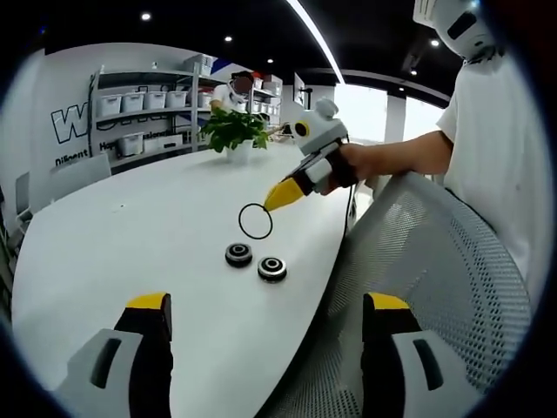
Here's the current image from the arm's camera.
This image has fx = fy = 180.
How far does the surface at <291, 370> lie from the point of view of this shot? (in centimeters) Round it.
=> 14
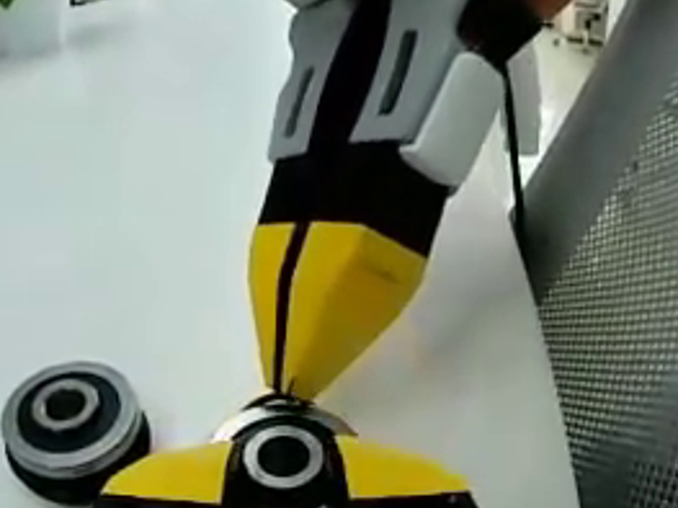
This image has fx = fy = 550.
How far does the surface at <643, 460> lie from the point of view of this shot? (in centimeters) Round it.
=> 15
